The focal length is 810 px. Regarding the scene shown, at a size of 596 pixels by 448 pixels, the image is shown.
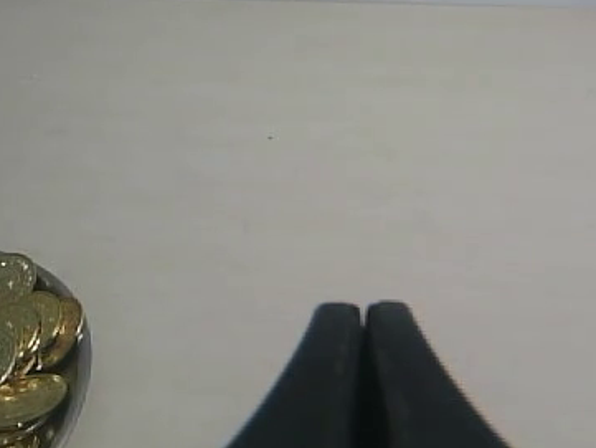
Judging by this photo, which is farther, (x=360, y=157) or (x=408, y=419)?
(x=360, y=157)

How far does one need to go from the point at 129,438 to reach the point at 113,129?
24.0cm

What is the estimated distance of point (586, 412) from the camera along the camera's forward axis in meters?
0.331

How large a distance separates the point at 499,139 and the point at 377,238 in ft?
0.395

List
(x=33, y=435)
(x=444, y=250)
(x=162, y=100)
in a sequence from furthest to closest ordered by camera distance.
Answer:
(x=162, y=100) > (x=444, y=250) > (x=33, y=435)

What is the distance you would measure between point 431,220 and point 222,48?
25.5 centimetres

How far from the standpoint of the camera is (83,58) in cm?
60.4

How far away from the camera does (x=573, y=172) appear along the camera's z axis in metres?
0.458

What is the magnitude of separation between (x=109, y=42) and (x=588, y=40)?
363mm

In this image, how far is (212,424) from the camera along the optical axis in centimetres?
34.1

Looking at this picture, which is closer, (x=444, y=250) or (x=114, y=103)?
(x=444, y=250)

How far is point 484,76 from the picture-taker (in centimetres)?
55.2

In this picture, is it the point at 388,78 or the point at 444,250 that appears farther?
the point at 388,78

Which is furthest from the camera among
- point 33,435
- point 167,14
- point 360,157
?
point 167,14

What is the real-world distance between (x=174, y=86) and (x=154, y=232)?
0.526ft

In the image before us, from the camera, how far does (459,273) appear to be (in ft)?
1.307

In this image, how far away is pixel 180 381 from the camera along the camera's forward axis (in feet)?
1.182

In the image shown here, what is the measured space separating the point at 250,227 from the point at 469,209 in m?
0.119

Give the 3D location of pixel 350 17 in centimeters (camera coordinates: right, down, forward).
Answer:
(4.2, -16.6, 64.3)

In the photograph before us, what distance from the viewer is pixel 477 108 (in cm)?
51.9

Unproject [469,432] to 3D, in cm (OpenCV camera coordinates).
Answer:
(1.7, 2.1, 8.4)

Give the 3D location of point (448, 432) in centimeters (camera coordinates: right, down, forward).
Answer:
(1.5, 2.1, 8.4)

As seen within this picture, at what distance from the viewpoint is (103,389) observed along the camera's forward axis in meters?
0.360
